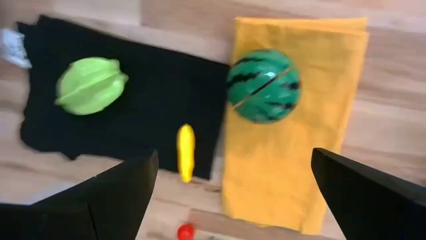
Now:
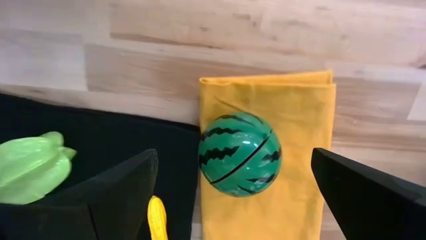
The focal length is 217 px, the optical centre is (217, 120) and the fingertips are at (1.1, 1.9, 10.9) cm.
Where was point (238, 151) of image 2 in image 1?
[259, 76]
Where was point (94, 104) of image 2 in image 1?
[143, 38]
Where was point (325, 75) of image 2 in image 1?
[359, 22]
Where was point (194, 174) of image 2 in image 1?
[220, 109]
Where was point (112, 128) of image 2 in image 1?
[157, 59]
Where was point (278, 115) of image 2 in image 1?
[305, 60]
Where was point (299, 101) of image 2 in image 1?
[328, 46]
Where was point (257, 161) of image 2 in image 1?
[276, 86]
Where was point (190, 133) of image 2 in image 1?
[221, 68]
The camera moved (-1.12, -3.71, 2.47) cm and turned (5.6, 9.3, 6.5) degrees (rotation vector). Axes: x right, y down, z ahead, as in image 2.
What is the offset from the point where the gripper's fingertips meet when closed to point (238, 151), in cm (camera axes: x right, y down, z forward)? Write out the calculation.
Same point in image 1: (259, 76)
Lens distortion: small
Without the rotation = (259, 76) rotated by (-5.6, -9.3, -6.5) degrees = (219, 96)
Parallax in y = 96 - 151 = -55 px
Pixels from centre = 96 - 120 = -24 px
Depth = (focal length · move down - pixels from centre · move ahead) / parallax = (217 · (-3.71) - (-24) · 2.47) / (-55) = (-805.07 - (-59.28)) / (-55) = -745.79 / (-55) = 13.6 cm
Right of the camera = (x - centre x) · depth / focal length = (238 - 217) · 13.6 / 217 = 1.3 cm
Down from the camera = (y - centre y) · depth / focal length = (151 - 120) · 13.6 / 217 = 1.9 cm
Offset = (right, down, depth) - fingertips = (1.3, 1.9, 13.6) - (1.1, 1.9, 10.9) = (0.2, 0.0, 2.7) cm
If I closed now, would that point be between the fingertips? no
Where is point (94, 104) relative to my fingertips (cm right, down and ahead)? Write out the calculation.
Same point in image 1: (143, 38)
Lens distortion: small
Without the rotation = (143, 38) rotated by (-5.6, -9.3, -6.5) degrees = (96, 68)
Parallax in y = 68 - 104 = -36 px
Pixels from centre = 68 - 120 = -52 px
Depth = (focal length · move down - pixels from centre · move ahead) / parallax = (217 · (-3.71) - (-52) · 2.47) / (-36) = (-805.07 - (-128.44)) / (-36) = -676.63 / (-36) = 18.8 cm
Right of the camera = (x - centre x) · depth / focal length = (94 - 217) · 18.8 / 217 = -10.7 cm
Down from the camera = (y - centre y) · depth / focal length = (104 - 120) · 18.8 / 217 = -1.4 cm
Offset = (right, down, depth) - fingertips = (-10.7, -1.4, 18.8) - (1.1, 1.9, 10.9) = (-11.8, -3.3, 7.9) cm
If I closed now, would that point be between the fingertips? no
